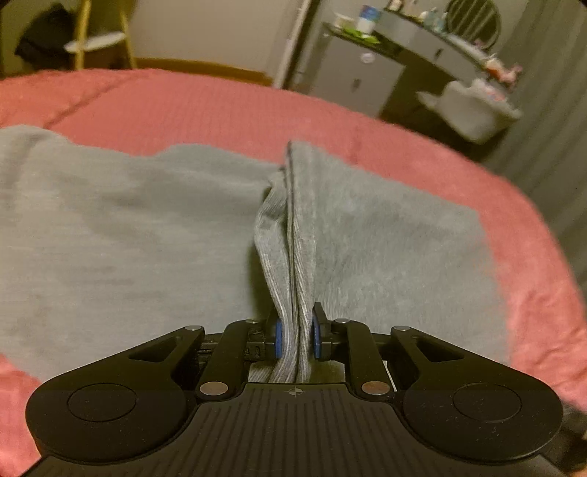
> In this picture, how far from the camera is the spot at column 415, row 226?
0.220 m
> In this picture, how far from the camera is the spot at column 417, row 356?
0.071 m
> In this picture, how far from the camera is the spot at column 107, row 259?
0.182 m
